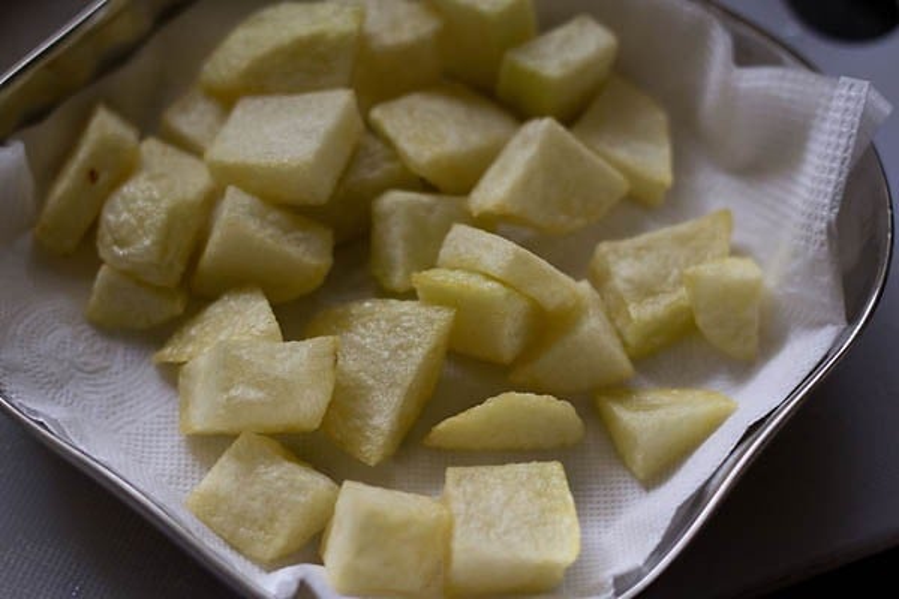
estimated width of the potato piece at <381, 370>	3 centimetres
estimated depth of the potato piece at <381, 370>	36 centimetres
